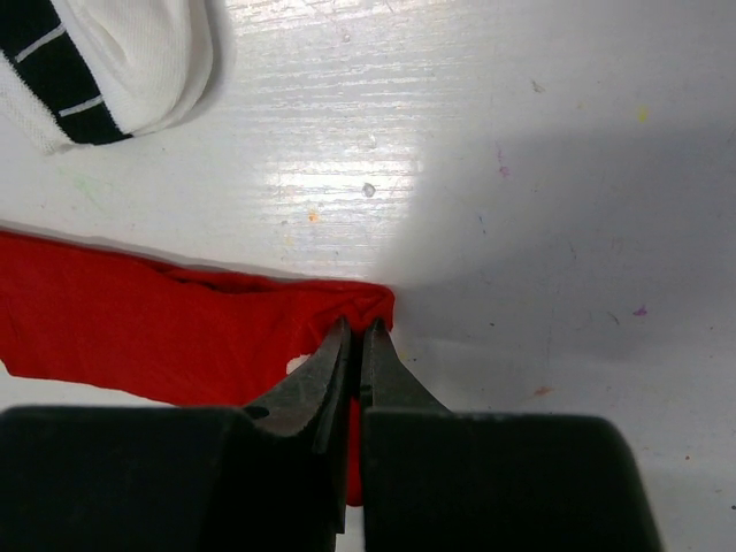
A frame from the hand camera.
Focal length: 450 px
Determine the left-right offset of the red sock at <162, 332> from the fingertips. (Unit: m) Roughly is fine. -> left by 0.08
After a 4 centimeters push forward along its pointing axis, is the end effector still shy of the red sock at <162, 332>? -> no
